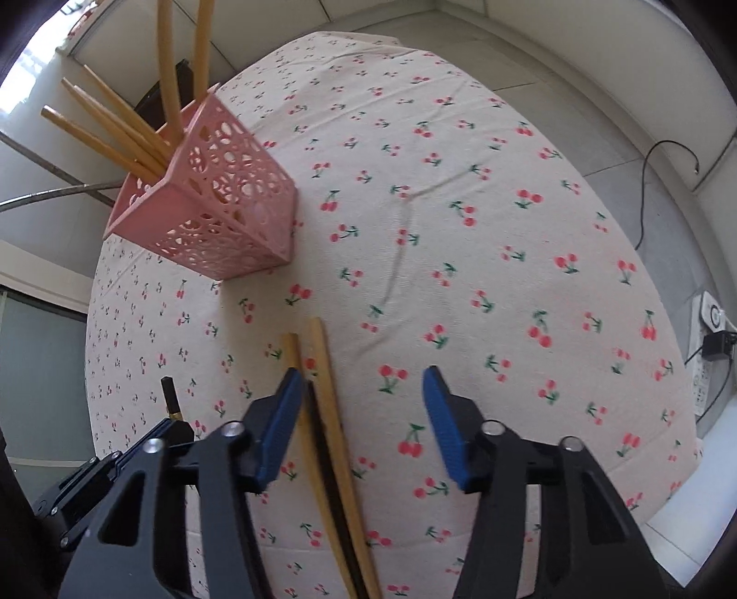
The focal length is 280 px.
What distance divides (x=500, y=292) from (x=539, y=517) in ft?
0.416

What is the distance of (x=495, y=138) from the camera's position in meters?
0.156

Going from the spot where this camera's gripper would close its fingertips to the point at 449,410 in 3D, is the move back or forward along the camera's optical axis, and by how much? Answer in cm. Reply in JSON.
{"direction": "back", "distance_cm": 3.9}

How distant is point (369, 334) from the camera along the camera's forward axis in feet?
0.499

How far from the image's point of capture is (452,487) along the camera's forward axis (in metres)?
0.118

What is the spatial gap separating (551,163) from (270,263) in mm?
199

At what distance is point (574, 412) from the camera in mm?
107

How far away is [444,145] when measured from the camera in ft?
0.545

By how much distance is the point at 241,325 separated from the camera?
18.1 cm

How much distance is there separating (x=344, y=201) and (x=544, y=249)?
0.127 metres

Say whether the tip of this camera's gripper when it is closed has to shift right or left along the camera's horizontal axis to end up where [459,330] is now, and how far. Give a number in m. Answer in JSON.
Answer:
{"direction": "right", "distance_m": 0.048}

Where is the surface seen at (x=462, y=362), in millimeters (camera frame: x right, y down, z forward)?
(49, 29, 133)

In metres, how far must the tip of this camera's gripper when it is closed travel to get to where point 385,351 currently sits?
0.024

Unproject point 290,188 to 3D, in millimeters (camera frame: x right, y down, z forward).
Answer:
(-52, -83, 187)

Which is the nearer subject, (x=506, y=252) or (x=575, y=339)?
(x=575, y=339)

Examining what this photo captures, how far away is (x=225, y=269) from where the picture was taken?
178 millimetres

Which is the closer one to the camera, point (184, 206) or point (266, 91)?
point (184, 206)

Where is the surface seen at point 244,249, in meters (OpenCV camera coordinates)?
(-0.070, -0.032, 0.154)

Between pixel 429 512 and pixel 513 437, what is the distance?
0.082 metres

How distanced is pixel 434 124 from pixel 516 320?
149 millimetres

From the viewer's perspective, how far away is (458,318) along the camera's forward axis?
13.9 cm

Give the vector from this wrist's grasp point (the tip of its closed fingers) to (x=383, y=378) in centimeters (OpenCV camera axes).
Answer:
(0.9, 0.2, 1.5)

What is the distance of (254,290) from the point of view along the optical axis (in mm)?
184

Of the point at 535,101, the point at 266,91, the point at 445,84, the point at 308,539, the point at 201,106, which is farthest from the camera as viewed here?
the point at 535,101

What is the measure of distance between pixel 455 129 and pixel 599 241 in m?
0.122

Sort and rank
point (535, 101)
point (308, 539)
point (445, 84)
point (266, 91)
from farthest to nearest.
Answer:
point (535, 101)
point (266, 91)
point (445, 84)
point (308, 539)
